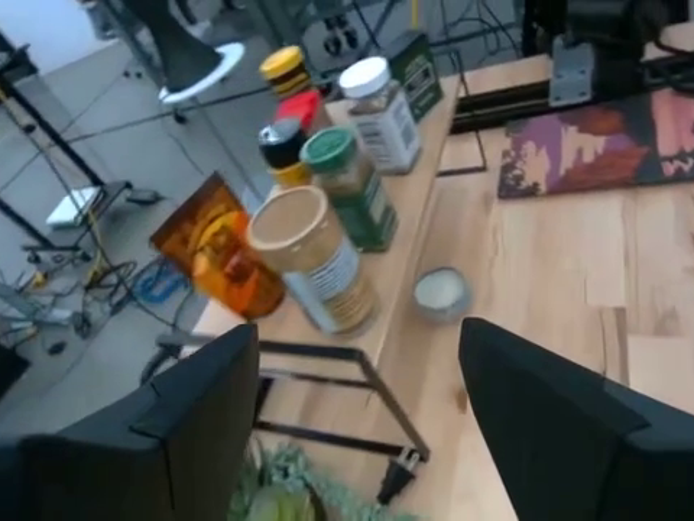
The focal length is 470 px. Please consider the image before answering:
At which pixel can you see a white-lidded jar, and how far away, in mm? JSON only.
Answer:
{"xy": [382, 112], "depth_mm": 421}

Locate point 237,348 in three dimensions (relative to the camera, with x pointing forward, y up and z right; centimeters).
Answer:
(8.9, -1.7, -2.1)

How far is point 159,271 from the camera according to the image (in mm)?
2233

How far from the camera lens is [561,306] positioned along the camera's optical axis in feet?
1.566

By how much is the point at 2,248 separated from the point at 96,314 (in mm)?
1537

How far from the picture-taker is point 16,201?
133.09 inches

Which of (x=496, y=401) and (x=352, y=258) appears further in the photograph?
(x=352, y=258)

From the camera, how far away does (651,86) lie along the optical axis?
0.613 meters

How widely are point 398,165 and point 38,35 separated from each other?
5556 mm

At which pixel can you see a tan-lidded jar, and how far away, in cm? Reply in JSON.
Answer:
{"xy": [315, 259], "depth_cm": 29.9}

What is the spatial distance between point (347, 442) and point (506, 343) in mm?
405

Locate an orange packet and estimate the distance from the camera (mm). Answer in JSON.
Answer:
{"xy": [216, 249], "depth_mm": 377}

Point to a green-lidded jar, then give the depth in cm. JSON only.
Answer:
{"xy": [352, 184], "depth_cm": 35.9}

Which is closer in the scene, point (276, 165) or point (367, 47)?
point (276, 165)

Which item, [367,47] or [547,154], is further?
[367,47]

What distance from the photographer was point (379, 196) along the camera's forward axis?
390 mm

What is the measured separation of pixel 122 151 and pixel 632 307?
12.521 ft

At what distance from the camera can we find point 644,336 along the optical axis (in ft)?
1.406

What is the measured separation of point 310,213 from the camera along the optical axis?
30.3 cm

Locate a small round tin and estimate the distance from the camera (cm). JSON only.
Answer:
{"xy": [441, 294], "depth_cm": 50.2}

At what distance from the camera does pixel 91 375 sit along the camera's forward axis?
6.279ft

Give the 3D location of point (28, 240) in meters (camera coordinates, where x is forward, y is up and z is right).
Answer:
(2.886, 0.127, -2.056)
